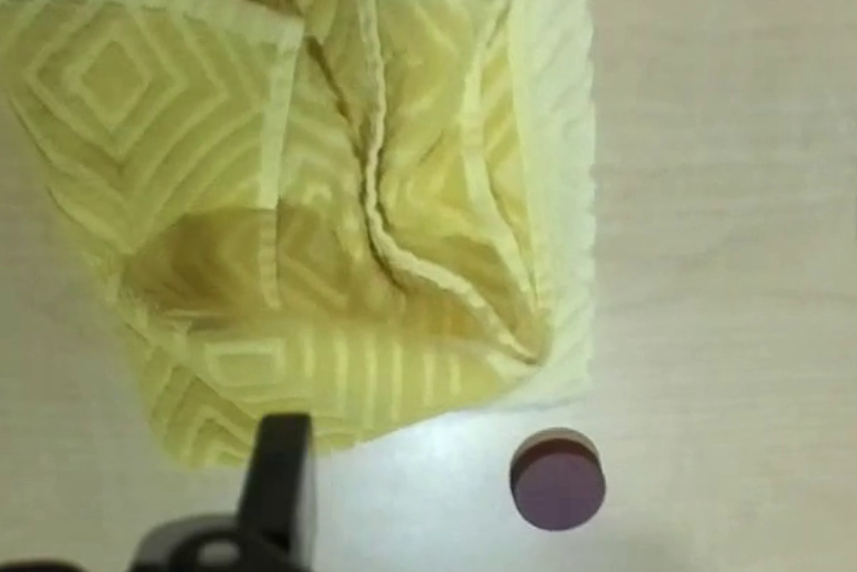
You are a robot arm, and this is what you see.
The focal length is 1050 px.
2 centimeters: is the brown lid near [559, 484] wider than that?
Yes.
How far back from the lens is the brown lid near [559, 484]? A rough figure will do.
I'd estimate 44 centimeters.
